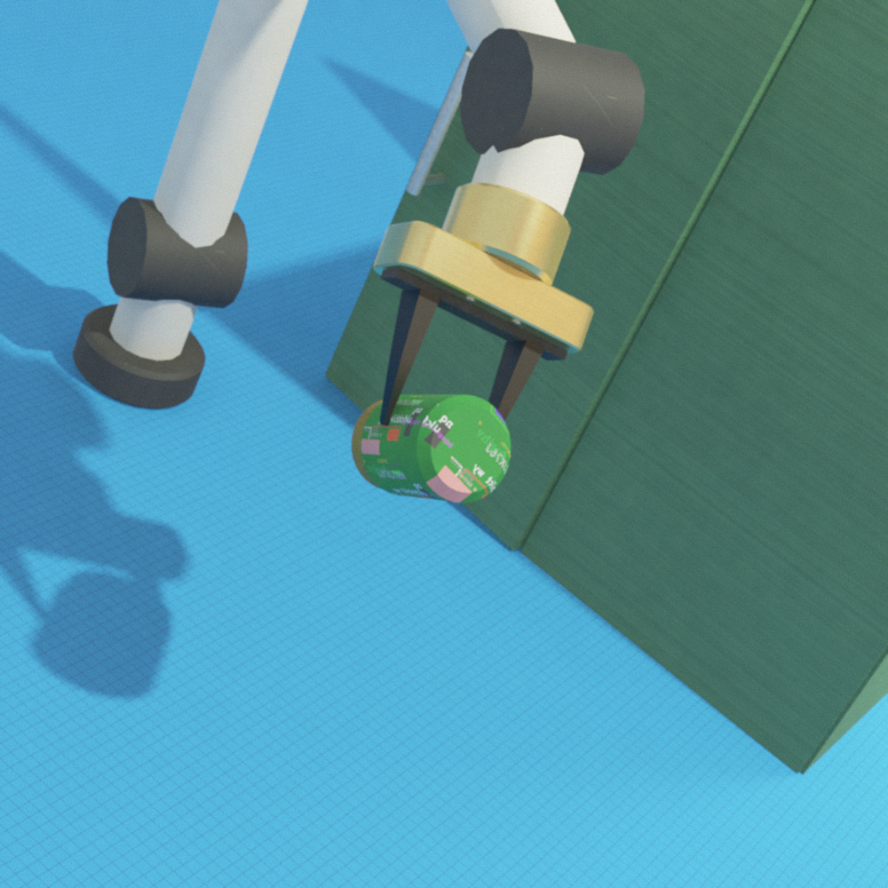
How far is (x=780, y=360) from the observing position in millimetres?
1284

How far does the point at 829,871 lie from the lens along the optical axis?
128.1cm

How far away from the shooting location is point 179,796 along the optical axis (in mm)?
1093

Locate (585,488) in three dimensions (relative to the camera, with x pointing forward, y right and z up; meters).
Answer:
(1.405, 0.111, -0.035)

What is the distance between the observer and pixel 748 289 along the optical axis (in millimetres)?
1285

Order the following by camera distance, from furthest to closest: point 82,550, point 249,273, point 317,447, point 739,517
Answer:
1. point 249,273
2. point 317,447
3. point 739,517
4. point 82,550

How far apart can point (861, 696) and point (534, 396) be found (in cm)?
33.7

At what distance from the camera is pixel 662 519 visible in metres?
1.37

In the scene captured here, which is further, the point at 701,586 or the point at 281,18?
the point at 701,586

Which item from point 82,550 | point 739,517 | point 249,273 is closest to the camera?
point 82,550

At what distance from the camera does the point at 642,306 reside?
52.21 inches

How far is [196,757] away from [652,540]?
42.4 cm

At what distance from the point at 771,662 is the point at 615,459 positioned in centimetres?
19.2

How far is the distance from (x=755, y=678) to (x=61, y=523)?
0.53 m

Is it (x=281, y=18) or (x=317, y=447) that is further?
(x=317, y=447)

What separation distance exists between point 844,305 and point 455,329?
0.33 metres

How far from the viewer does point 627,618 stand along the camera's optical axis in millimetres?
1412

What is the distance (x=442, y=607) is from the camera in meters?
1.35

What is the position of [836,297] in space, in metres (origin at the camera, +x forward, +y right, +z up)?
(1.249, 0.273, 0.102)

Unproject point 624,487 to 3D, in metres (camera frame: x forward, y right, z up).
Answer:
(1.384, 0.139, -0.034)

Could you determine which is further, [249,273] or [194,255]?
[249,273]

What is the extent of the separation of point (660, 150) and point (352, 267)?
0.51m

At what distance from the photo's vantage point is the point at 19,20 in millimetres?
1895
